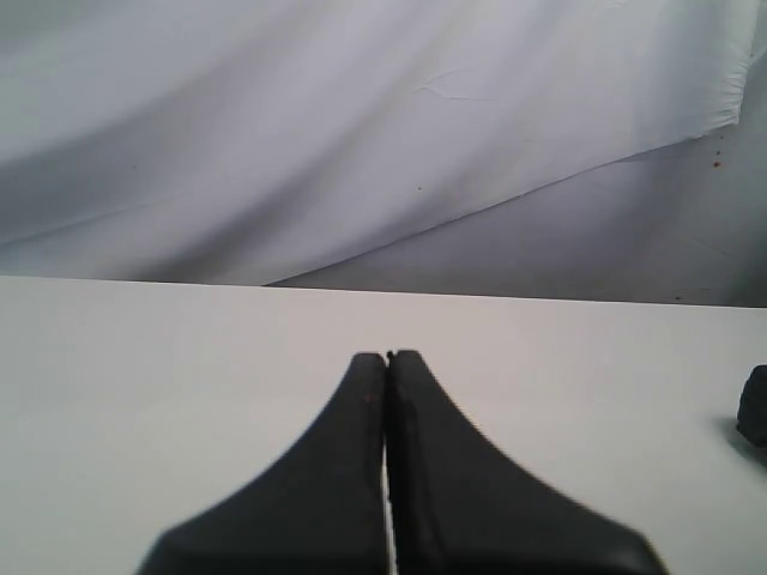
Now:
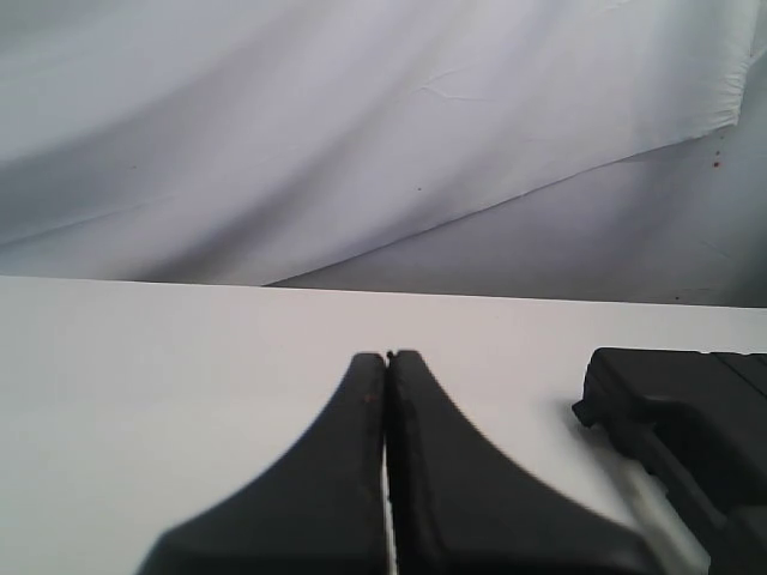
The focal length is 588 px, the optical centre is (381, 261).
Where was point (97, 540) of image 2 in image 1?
[99, 541]
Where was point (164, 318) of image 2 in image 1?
[165, 318]
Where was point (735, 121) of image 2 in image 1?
[735, 121]
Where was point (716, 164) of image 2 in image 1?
[716, 164]
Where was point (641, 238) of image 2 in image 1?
[642, 238]
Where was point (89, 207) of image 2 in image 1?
[89, 207]
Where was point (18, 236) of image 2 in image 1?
[18, 236]
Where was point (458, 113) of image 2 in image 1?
[458, 112]
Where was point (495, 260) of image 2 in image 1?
[495, 260]
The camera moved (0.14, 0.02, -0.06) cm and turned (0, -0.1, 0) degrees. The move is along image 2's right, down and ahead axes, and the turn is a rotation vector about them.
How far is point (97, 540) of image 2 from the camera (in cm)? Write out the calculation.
Match in image 1: (99, 541)
Lens distortion: small
With the camera's turn undone = (99, 541) rotated by (0, 0.1, 0) degrees = (100, 541)
Shift in x = 100 - 97 = 3 px, too small to triangulate
Estimated depth ≈ 35.3 cm
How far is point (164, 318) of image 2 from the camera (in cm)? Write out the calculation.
Match in image 1: (165, 318)
Lens distortion: small
With the camera's turn undone = (165, 318) rotated by (0, 0.1, 0) degrees = (166, 318)
Shift in x = 166 - 164 = 2 px, too small to triangulate
Estimated depth ≈ 60.8 cm
